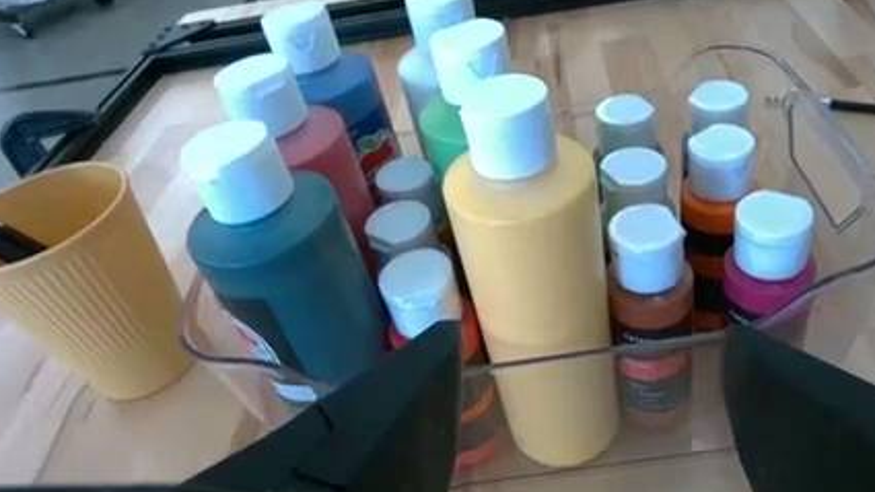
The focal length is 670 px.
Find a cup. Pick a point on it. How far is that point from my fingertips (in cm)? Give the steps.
Where the fingertips would meet: pixel (594, 351), depth ≈ 11.0 cm
Cup: pixel (89, 293), depth ≈ 30.2 cm
Forward = object depth − fingertip depth = 30.2 − 11.0 = 19.2 cm
Right of the fingertips ≈ -21.3 cm
Down from the fingertips ≈ 0.8 cm
Distance = √(forward² + right² + down²) = √(19.2² + (-21.3)² + 0.8²) = 28.7 cm
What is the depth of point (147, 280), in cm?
32.5
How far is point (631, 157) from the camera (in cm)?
27.4
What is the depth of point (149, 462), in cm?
32.0
